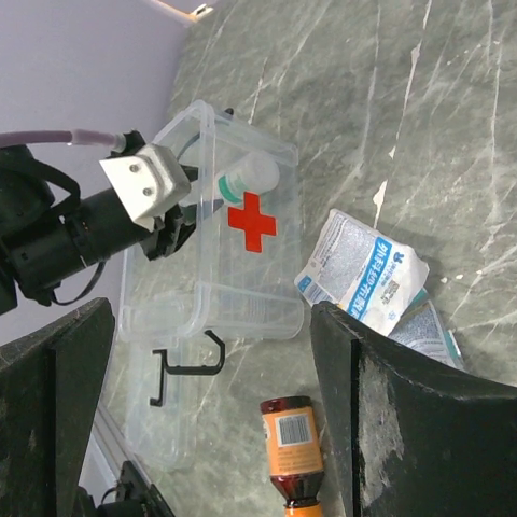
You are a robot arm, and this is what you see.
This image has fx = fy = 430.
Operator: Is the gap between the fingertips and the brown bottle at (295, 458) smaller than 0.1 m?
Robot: no
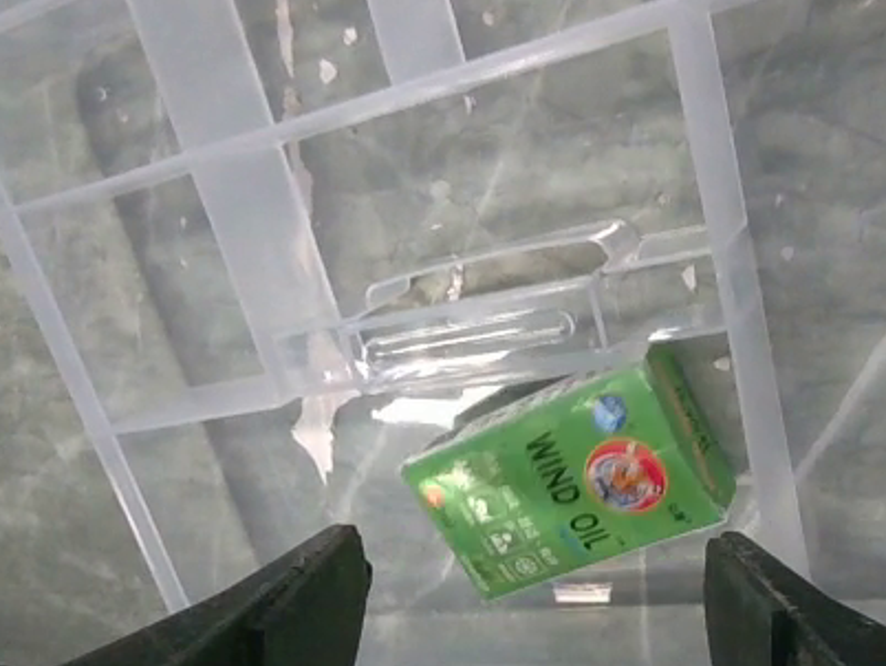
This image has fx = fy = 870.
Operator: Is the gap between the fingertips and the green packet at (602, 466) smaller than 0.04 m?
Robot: yes
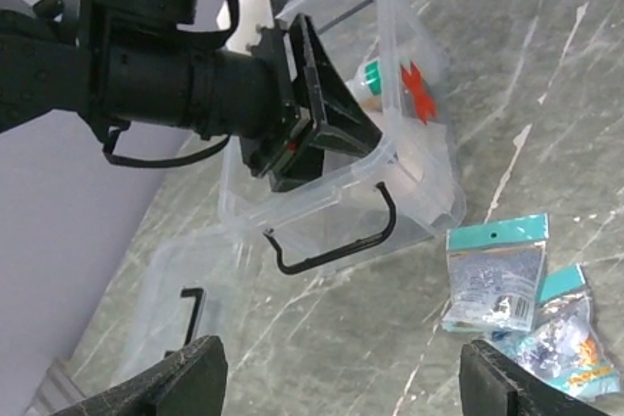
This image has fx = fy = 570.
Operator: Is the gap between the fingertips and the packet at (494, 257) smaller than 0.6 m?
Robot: yes
